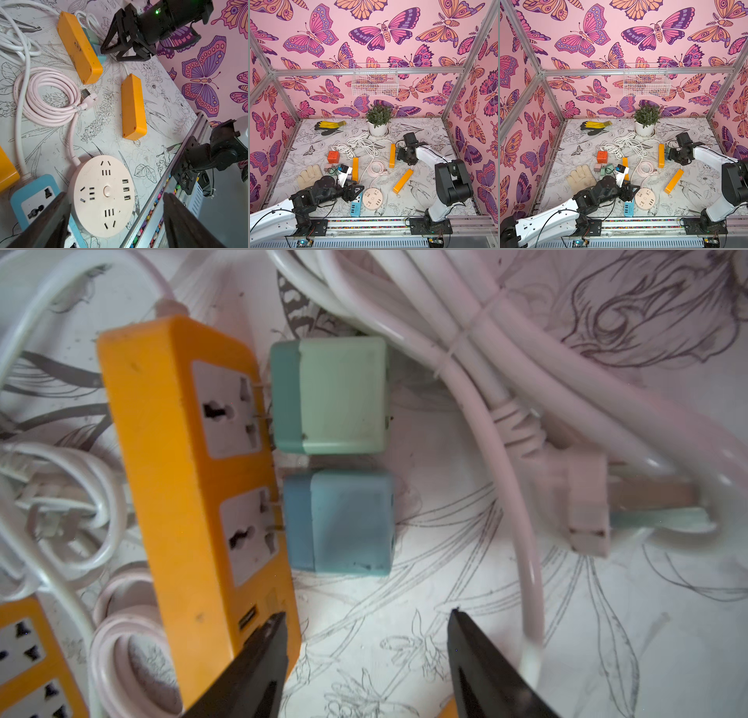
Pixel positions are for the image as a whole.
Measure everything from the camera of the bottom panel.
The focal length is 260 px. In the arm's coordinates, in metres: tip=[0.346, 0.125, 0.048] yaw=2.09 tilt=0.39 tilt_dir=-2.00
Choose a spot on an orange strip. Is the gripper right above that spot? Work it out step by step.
Orange strip: at (174, 461)
Where the gripper would land: (387, 573)
Gap right in the image ≈ -0.068 m
Gap up in the image ≈ 0.056 m
Image right, in the arm's axes = (cos(yaw), sin(yaw)) = (cos(2.09), sin(2.09)) = (-0.496, 0.868)
Image up, in the arm's axes = (-sin(yaw), cos(yaw)) = (-0.868, -0.496)
Move = gap right × image right + gap up × image up = -0.068 × (-0.496, 0.868) + 0.056 × (-0.868, -0.496) = (-0.015, -0.087) m
Goal = tip + move = (0.346, 0.125) + (-0.015, -0.087) = (0.331, 0.038) m
Length of the move = √((-0.015)² + (-0.087)²) = 0.088 m
Lined up (within 0.02 m)? 0.088 ≥ 0.02, so no
